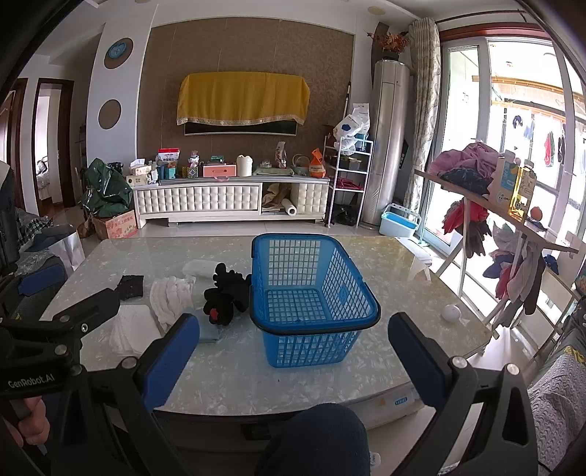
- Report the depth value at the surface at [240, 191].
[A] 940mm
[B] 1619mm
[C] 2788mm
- [B]
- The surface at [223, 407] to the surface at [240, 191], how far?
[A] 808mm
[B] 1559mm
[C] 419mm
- [B]
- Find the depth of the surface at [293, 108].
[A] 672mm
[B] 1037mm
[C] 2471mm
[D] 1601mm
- [D]
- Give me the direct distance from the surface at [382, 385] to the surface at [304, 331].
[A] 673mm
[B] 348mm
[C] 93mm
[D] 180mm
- [D]
